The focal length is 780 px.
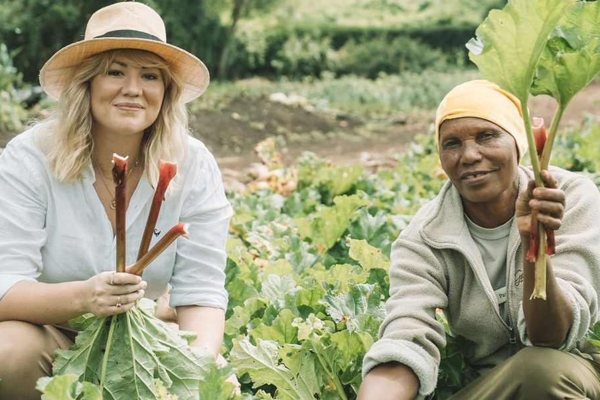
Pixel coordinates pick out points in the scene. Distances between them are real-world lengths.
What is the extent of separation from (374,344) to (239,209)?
2.54 meters

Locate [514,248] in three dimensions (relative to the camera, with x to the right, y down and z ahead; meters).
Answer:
(0.72, 0.16, 2.63)

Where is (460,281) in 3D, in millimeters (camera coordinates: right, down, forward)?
(562, 285, 2741)

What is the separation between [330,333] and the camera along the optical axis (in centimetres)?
280

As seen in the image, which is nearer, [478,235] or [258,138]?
[478,235]

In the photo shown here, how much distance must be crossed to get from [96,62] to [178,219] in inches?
25.7

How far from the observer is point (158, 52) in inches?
112

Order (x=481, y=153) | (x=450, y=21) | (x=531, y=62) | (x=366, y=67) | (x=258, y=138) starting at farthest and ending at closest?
(x=450, y=21), (x=366, y=67), (x=258, y=138), (x=481, y=153), (x=531, y=62)

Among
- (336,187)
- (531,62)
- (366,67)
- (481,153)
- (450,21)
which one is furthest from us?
(450,21)

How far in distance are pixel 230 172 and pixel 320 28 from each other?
856 inches

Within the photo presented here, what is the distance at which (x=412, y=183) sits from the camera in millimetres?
5828

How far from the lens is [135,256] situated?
9.59 feet

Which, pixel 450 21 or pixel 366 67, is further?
pixel 450 21

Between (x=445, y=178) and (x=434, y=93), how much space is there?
1260cm

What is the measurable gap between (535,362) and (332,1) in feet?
114

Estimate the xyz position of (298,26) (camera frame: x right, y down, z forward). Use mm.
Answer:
(-58, -6044, 27438)

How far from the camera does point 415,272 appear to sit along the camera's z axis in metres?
2.72

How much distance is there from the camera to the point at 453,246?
267 cm

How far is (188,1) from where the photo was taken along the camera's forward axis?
21427 mm

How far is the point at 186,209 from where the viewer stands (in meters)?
3.00

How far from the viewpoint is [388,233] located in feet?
14.2

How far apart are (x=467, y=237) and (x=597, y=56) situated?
985 mm

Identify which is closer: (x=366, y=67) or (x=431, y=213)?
(x=431, y=213)
